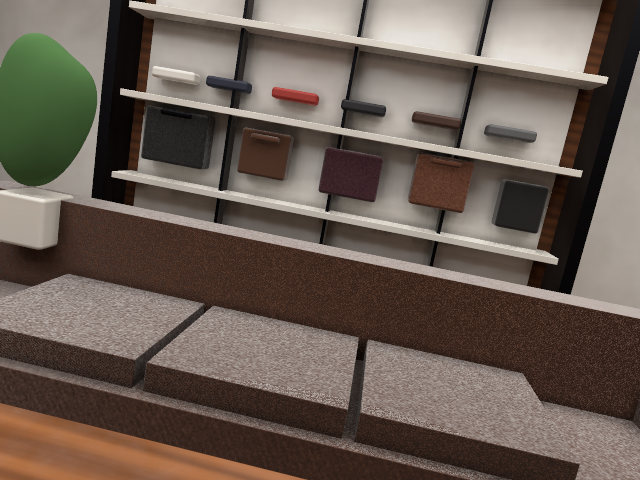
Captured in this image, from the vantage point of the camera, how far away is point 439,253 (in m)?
2.47

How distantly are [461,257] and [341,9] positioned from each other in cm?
131.3

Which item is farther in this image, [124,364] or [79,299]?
[79,299]

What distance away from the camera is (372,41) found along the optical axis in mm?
2220

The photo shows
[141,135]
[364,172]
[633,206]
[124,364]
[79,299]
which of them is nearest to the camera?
[124,364]

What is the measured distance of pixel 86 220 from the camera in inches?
69.59

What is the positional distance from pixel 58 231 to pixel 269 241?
2.507ft

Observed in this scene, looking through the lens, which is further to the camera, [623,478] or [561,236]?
[561,236]

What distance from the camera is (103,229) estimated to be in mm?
1765

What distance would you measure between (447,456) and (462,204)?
1.35m

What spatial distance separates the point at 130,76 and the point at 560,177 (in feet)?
7.13

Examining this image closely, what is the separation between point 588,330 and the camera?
1.60m

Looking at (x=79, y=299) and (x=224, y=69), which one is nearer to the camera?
(x=79, y=299)

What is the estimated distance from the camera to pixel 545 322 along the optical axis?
161.6 cm

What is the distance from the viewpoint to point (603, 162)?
7.110 ft

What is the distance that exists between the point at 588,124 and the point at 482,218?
0.64 m

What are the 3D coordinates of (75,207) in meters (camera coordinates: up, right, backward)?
(0.114, -0.861, -1.765)

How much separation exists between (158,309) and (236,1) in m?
1.58

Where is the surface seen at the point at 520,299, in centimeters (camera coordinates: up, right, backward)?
(-19.2, 64.6, -161.5)

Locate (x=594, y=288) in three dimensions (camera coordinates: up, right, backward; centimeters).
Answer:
(-28.2, 159.5, -291.4)

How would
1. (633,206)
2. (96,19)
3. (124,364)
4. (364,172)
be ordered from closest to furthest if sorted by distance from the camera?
(124,364), (364,172), (633,206), (96,19)

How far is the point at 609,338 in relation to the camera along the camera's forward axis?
1.60 meters

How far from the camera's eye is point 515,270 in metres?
2.44
